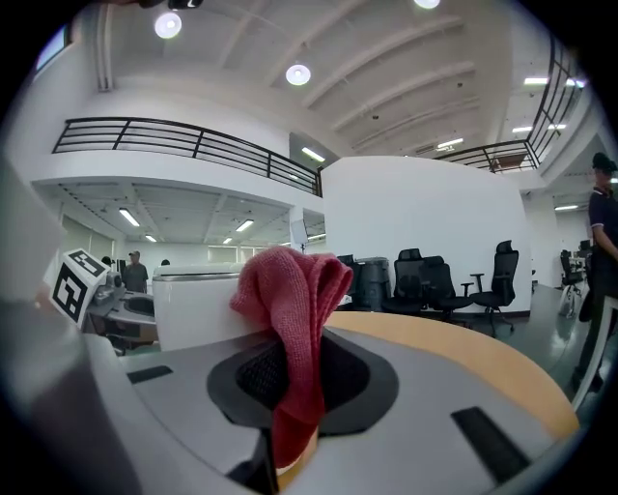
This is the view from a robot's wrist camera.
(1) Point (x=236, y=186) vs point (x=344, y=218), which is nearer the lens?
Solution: point (x=236, y=186)
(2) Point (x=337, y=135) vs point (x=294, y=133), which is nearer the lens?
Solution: point (x=294, y=133)
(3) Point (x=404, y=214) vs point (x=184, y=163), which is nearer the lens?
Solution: point (x=184, y=163)
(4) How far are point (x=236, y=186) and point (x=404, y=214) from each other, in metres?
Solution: 3.12m
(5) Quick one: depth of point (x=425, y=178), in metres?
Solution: 2.04m
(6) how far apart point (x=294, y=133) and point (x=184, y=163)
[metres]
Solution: 3.56m
